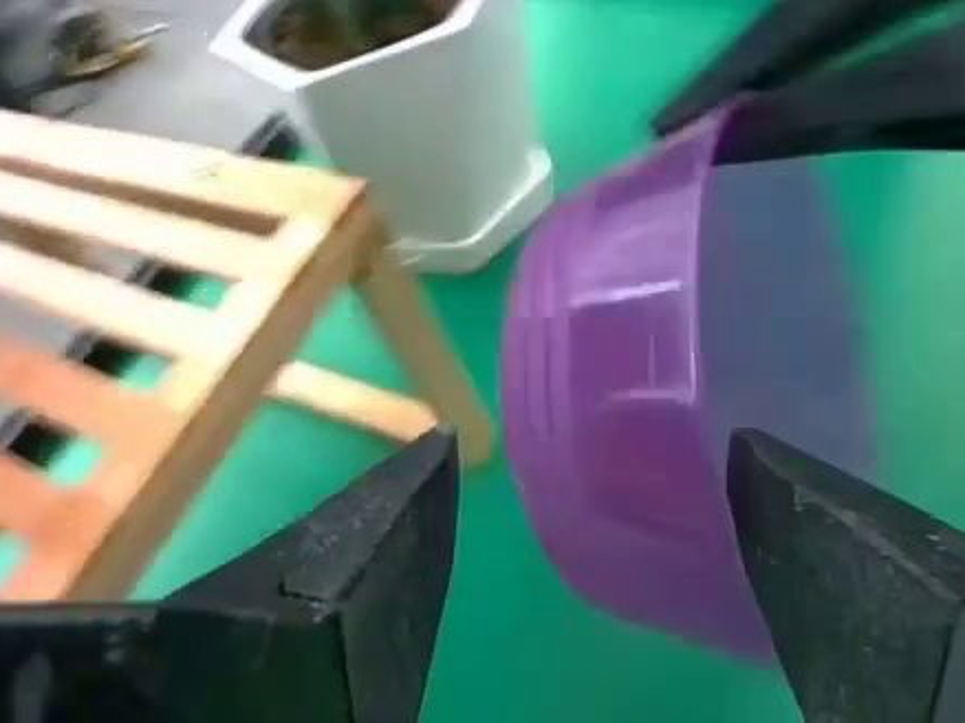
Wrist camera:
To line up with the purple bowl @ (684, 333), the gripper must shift right.
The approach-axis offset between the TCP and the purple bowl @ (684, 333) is 0.6 centimeters.
